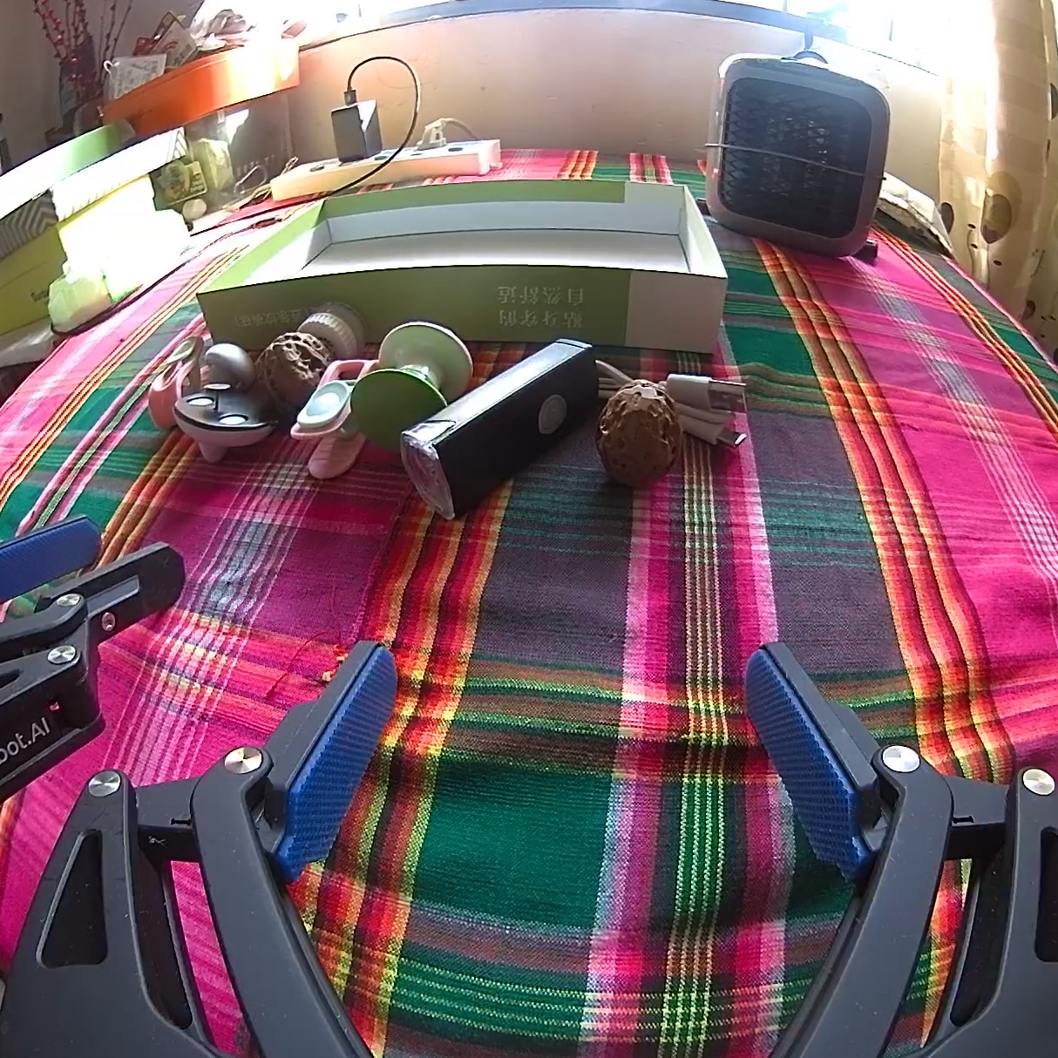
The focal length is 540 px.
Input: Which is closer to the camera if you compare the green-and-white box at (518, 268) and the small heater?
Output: the green-and-white box
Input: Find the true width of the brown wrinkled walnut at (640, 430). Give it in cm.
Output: approx. 2.4 centimetres
